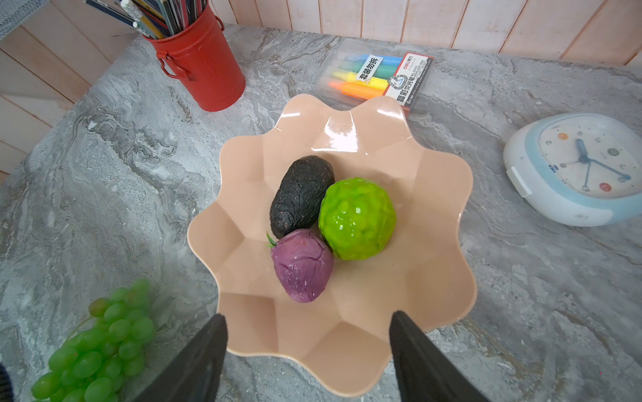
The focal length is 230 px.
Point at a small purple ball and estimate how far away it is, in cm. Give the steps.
Location: (302, 256)
Edges: (279, 280), (329, 248)
Size in pixels = √((329 − 279)² + (280 − 248)²) = 59 px
Actual size ≈ 4.9 cm
Distance from the camera = focal length × actual size ÷ size in pixels = 230 × 4.9 ÷ 59 = 19.1 cm
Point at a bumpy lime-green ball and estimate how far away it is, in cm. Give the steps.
Location: (357, 216)
Edges: (322, 233), (391, 202)
Size in pixels = √((391 − 322)² + (233 − 202)²) = 76 px
Actual size ≈ 6.3 cm
Distance from the camera = focal length × actual size ÷ size in pixels = 230 × 6.3 ÷ 76 = 19.1 cm
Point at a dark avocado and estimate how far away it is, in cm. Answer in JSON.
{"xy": [308, 178], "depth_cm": 22.1}
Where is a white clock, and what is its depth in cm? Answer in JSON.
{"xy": [556, 143], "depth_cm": 20.8}
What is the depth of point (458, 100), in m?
0.29
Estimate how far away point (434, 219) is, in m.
0.20
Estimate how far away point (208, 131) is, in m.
0.36
